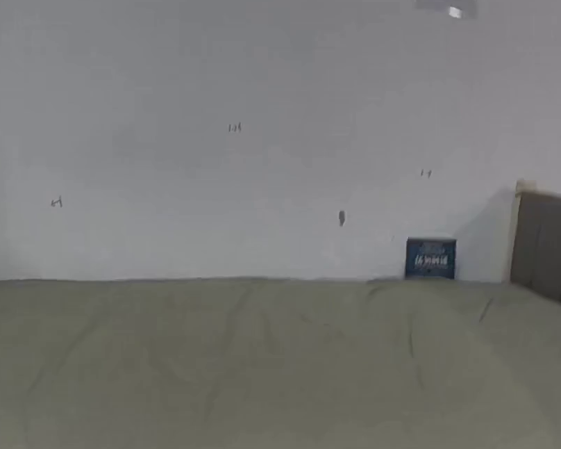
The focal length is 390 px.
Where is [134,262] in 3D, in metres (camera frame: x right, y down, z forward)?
(-0.494, 0.112, 1.281)

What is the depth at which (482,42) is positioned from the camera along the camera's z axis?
117.1 centimetres

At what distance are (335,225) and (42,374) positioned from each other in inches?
36.90

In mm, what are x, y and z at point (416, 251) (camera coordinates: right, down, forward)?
(452, 81, 1263)

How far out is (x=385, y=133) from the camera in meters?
1.222

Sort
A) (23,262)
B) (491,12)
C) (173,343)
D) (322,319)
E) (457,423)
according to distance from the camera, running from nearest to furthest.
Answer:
(457,423), (173,343), (322,319), (491,12), (23,262)

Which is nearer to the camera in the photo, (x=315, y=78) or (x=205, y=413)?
(x=205, y=413)

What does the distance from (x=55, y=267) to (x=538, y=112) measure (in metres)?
1.801

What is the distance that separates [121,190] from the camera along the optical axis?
4.118 feet

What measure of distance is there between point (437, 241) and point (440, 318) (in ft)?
1.633

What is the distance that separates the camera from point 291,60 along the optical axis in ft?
3.935

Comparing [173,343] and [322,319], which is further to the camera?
[322,319]

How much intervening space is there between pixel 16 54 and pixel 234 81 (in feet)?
2.775

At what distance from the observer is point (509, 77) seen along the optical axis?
3.877ft

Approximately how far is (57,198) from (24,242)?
0.729ft

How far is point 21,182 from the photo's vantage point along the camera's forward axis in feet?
4.116

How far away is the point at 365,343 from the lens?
0.705 metres

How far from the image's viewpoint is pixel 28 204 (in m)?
1.264

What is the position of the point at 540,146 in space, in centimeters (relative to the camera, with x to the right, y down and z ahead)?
(90.7, -32.6, 120.8)

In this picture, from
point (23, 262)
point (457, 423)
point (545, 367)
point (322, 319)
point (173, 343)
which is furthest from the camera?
point (23, 262)

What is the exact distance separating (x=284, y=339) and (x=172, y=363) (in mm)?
218

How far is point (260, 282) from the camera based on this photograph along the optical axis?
1.164m
